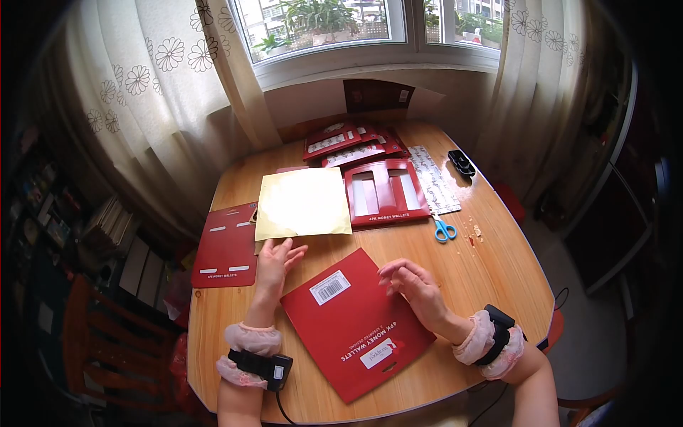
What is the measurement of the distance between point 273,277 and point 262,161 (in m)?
0.518

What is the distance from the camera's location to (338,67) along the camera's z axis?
0.640 m

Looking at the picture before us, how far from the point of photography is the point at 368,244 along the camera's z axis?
467 millimetres

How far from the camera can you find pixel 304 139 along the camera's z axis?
0.777 metres

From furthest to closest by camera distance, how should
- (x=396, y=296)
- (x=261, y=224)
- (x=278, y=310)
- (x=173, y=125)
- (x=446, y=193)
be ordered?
(x=173, y=125), (x=446, y=193), (x=261, y=224), (x=278, y=310), (x=396, y=296)

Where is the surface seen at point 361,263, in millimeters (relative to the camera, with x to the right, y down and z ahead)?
(47, 99, 416)

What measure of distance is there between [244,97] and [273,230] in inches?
17.98

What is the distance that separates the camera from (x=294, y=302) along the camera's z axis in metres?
0.383

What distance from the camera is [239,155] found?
2.604ft

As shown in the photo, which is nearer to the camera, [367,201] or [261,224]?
[261,224]

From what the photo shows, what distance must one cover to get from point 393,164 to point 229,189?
623mm

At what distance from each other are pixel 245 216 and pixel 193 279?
233mm

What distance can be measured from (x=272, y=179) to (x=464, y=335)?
55.1 cm

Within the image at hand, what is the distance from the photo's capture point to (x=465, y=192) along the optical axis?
0.517m

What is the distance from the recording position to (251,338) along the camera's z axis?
28.6cm

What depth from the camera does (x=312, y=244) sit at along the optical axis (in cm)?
48.7

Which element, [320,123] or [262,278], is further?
[320,123]

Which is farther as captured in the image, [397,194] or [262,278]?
[397,194]

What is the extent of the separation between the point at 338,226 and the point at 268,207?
0.170 m

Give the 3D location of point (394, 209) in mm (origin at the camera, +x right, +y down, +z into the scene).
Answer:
(133, -9, 494)

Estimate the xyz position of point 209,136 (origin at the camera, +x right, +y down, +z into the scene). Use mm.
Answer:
(-466, -280, 665)

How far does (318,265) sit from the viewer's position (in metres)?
0.453

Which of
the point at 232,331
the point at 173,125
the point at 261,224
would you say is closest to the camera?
the point at 232,331
